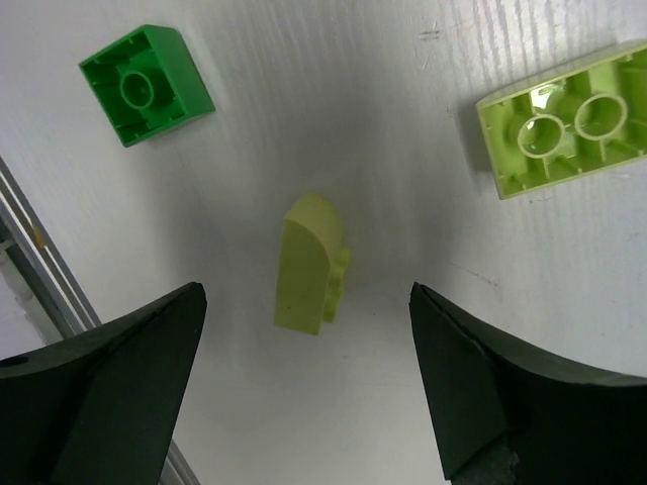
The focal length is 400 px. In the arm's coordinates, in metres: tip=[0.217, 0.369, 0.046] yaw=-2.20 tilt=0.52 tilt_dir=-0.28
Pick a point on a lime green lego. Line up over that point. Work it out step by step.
Lime green lego: pixel (315, 257)
Spot straight below the gripper: (307, 292)
Error right in the image ≈ 0.004 m
Error up in the image ≈ 0.015 m
Image right, in the arm's axes = (cos(yaw), sin(yaw)) = (cos(-2.20), sin(-2.20)) = (-0.589, -0.808)
Image up, in the arm's axes = (-sin(yaw), cos(yaw)) = (0.808, -0.589)
Move = error right × image right + error up × image up = 0.004 × (-0.589, -0.808) + 0.015 × (0.808, -0.589) = (0.010, -0.012) m
Goal = tip + move = (0.217, 0.369) + (0.010, -0.012) = (0.227, 0.357) m
Distance to move = √(0.010² + (-0.012)²) = 0.016 m
Already lined up (within 0.02 m)? 0.016 < 0.02, so yes
